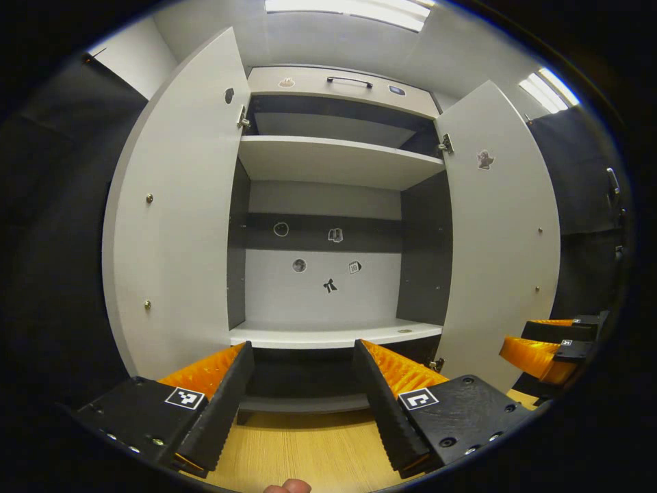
Let me know the depth of point (374, 142).
1: 56.8 cm
2: 229.0 cm
3: 114.0 cm
4: 459.8 cm

1: 56.8 cm

Give the depth of point (376, 382) relative to the camera.
1: 39.0 cm
2: 8.4 cm
3: 23.3 cm
4: 14.0 cm

2: 8.4 cm

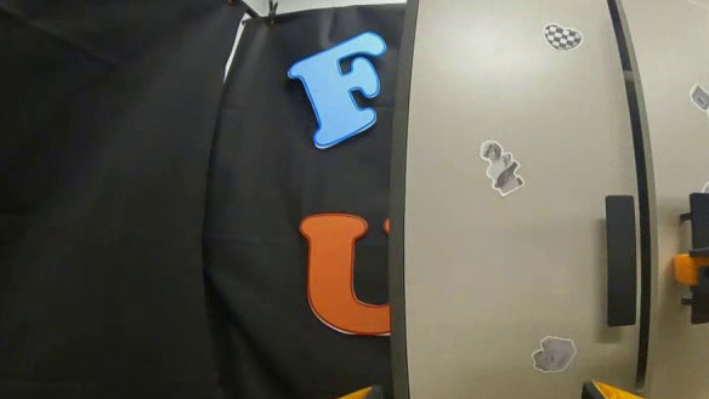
Let me know the depth of point (561, 392).
1: 18.1 cm
2: 49.5 cm
3: 30.0 cm
4: 81.7 cm

3: 30.0 cm

Give the depth of point (487, 80) relative to the camera.
1: 37.5 cm
2: 59.6 cm

1: 37.5 cm

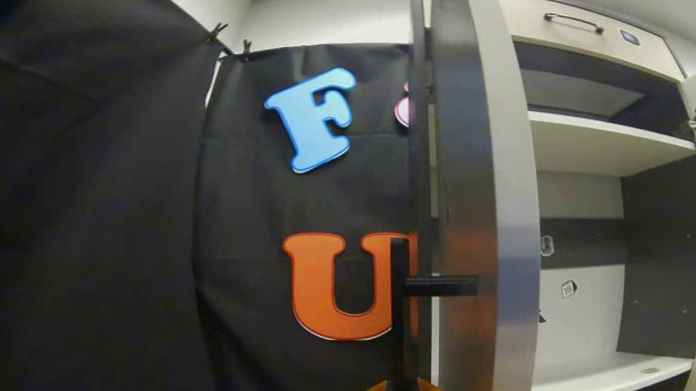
Let me know the depth of point (254, 28).
1: 257.5 cm
2: 111.6 cm
3: 73.5 cm
4: 169.5 cm

2: 111.6 cm

Give the depth of point (322, 92) relative to the camera.
1: 51.5 cm
2: 84.0 cm

2: 84.0 cm

